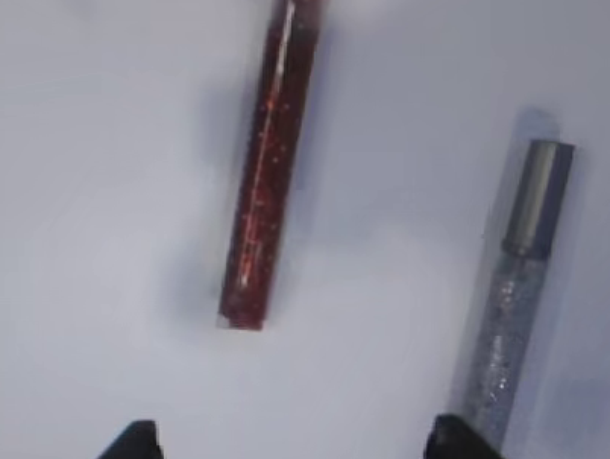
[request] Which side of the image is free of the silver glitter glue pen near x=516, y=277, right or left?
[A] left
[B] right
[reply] [A]
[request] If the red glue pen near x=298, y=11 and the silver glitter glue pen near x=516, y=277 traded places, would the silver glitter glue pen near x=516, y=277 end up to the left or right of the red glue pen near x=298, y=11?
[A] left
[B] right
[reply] [A]
